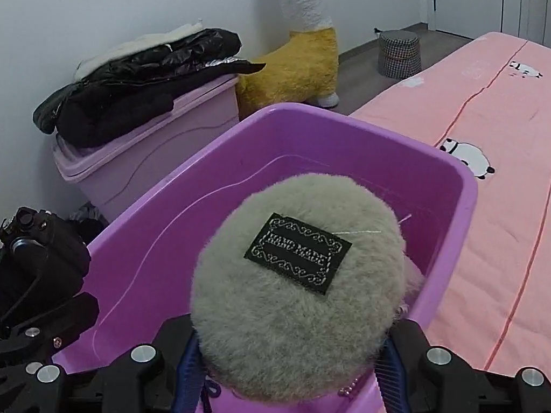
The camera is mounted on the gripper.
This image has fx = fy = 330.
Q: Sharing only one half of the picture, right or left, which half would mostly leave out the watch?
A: right
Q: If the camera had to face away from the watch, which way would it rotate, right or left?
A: right
